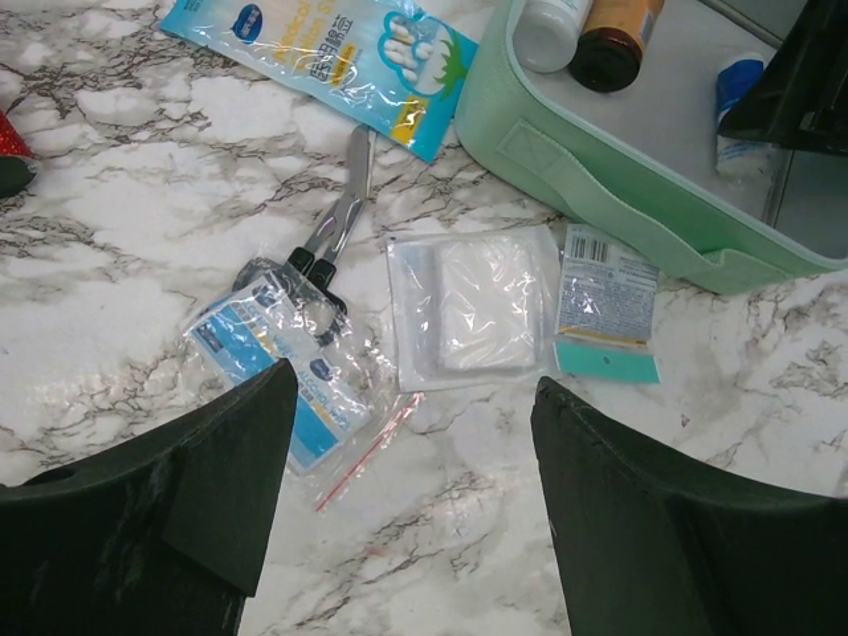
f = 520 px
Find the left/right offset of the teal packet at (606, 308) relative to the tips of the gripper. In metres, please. Approximately 0.119 m to the right.
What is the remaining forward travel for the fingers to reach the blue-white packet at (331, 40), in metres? Close to 0.247 m.
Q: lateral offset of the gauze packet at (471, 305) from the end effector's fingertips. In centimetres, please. Just about 3.2 cm to the right.
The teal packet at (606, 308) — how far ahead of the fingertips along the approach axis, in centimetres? 13.6 cm along the approach axis.
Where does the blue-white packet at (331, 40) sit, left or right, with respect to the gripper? The blue-white packet at (331, 40)? left.
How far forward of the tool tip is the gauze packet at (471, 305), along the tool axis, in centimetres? Around 12.0 cm to go.
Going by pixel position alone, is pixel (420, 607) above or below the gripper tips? In the shot, pixel (420, 607) is below the gripper tips.
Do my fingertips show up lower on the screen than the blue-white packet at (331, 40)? Yes.
